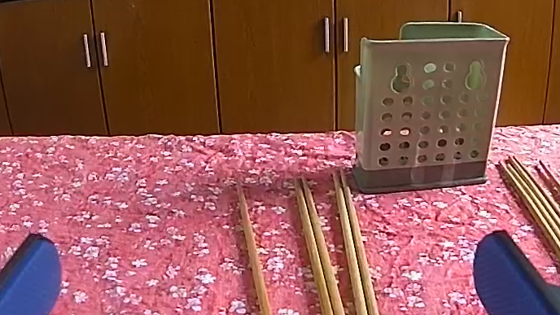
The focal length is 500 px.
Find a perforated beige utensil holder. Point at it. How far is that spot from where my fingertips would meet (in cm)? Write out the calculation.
Where the fingertips would meet: at (268, 231), depth: about 13.1 cm
Perforated beige utensil holder: at (431, 85), depth: about 40.6 cm
Ahead = object depth - fingertip depth = 40.6 - 13.1 = 27.5 cm
Right of the fingertips: about 13.7 cm
Down from the fingertips: about -4.7 cm
Straight-line distance = sqrt(ahead^2 + right^2 + down^2) = sqrt(27.5^2 + 13.7^2 + (-4.7)^2) = 31.1 cm
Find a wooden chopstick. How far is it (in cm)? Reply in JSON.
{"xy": [251, 243], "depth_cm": 36.9}
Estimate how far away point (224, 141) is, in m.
0.560
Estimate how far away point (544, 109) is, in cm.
162.6
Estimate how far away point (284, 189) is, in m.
0.457
